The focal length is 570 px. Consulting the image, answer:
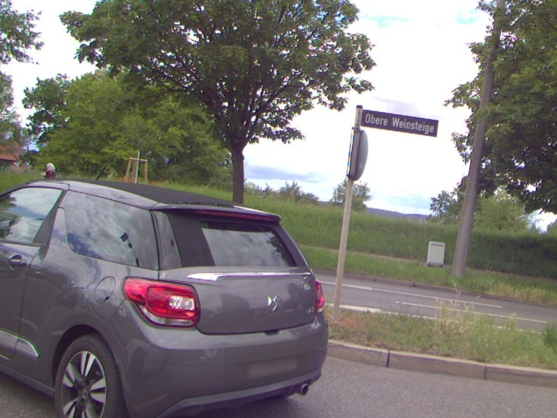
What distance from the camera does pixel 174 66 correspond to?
1676cm

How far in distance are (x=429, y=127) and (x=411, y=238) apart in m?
16.3

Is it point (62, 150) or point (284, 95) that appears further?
point (62, 150)

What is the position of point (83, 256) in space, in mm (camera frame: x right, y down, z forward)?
(-1111, 270, 3637)

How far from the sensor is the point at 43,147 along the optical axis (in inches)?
2305

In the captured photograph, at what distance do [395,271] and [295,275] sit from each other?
1181 cm

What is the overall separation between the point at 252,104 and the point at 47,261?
12.5 metres

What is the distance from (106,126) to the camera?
2240 inches

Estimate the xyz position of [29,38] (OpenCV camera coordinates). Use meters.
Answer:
(-10.79, -7.28, 28.27)

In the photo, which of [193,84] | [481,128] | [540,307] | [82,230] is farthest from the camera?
[193,84]

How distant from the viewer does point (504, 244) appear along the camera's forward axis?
2263 cm

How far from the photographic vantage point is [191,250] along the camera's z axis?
3282 mm

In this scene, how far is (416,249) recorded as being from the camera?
21.1 m

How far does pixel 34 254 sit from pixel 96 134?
171 ft

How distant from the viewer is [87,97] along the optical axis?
57.2 m

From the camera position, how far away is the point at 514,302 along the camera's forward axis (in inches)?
541

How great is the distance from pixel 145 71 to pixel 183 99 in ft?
4.16

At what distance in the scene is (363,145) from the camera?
6754mm

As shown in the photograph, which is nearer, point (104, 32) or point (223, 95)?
point (104, 32)

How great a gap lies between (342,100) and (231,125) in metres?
3.26

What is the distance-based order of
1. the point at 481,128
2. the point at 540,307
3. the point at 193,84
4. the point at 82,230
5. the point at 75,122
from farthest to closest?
the point at 75,122 > the point at 193,84 > the point at 481,128 > the point at 540,307 > the point at 82,230

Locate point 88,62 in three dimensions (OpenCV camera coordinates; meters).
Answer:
(-4.89, -3.73, 16.52)
